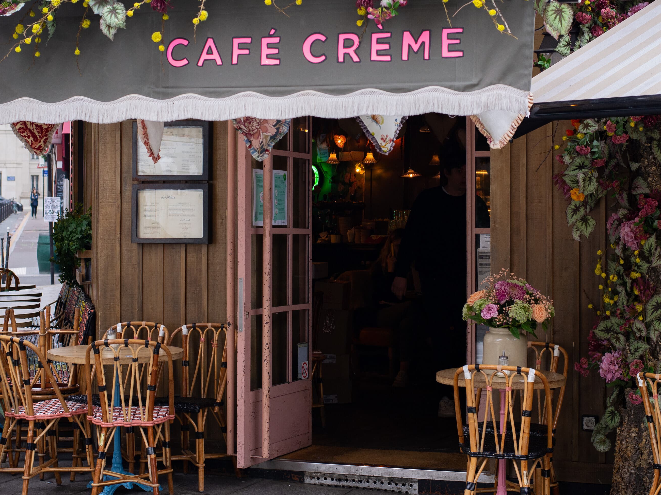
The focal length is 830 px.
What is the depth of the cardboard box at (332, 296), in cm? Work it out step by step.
Opposite edges: (314, 289), (350, 289)
Real size ~ 29.2 cm
Size in pixels = 350 - 314 = 36 px
Depth = focal length * real size / size in pixels = 830 * 29.2 / 36 = 673.2 cm
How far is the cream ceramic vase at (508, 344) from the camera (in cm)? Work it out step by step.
Opposite edges: (483, 346), (527, 346)
Real size ~ 22.4 cm
Size in pixels = 527 - 483 = 44 px
Depth = focal length * real size / size in pixels = 830 * 22.4 / 44 = 422.5 cm
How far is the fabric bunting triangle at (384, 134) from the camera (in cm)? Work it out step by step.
Opposite edges: (355, 117), (407, 117)
Real size ~ 27.2 cm
Size in pixels = 407 - 355 = 52 px
Depth = focal length * real size / size in pixels = 830 * 27.2 / 52 = 434.2 cm
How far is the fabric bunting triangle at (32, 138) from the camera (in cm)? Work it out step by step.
Opposite edges: (10, 123), (60, 123)
Real size ~ 30.4 cm
Size in pixels = 60 - 10 = 50 px
Depth = focal length * real size / size in pixels = 830 * 30.4 / 50 = 504.6 cm
